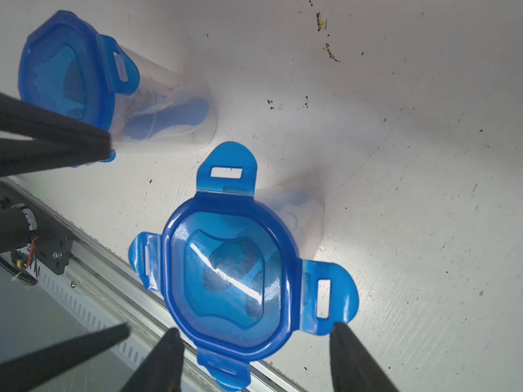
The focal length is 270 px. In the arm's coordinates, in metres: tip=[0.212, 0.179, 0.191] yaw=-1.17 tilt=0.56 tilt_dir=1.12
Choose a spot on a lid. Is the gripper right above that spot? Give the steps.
Lid: at (223, 264)
Where the gripper would land: (274, 295)
Error right in the image ≈ -0.027 m
Error up in the image ≈ 0.010 m
Image right, in the arm's axes = (cos(yaw), sin(yaw)) = (cos(-1.17), sin(-1.17)) = (0.390, -0.921)
Image up, in the arm's axes = (-sin(yaw), cos(yaw)) = (0.921, 0.390)
Move = error right * image right + error up * image up = -0.027 * (0.390, -0.921) + 0.010 * (0.921, 0.390) = (-0.001, 0.029) m
New position = tip + move = (0.212, 0.179) + (-0.001, 0.029) = (0.211, 0.208) m
Distance to move = sqrt((-0.001)^2 + 0.029^2) = 0.029 m
Lined up (within 0.02 m)? 0.029 >= 0.02, so no
